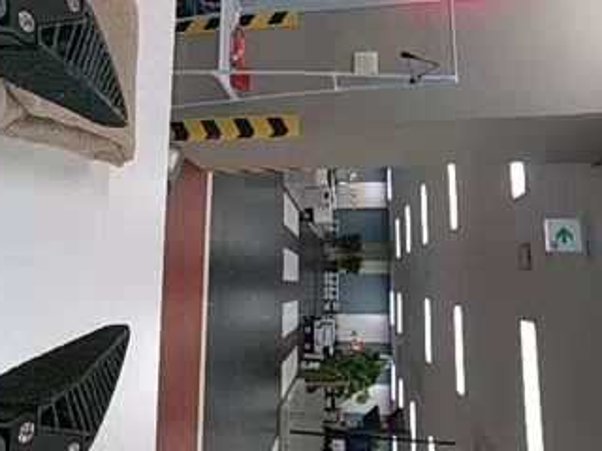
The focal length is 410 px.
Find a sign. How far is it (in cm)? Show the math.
Pixel: (563, 230)
Edge pixels: (546, 235), (582, 235)
Span in the image = 582 − 546 = 36 px
Real span ≈ 22.8 cm
Depth = focal length × real span ÷ span in the image = 410 × 22.8 ÷ 36 = 259.7 cm
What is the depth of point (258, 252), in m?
4.97
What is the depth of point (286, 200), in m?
7.05
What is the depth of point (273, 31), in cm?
229.0
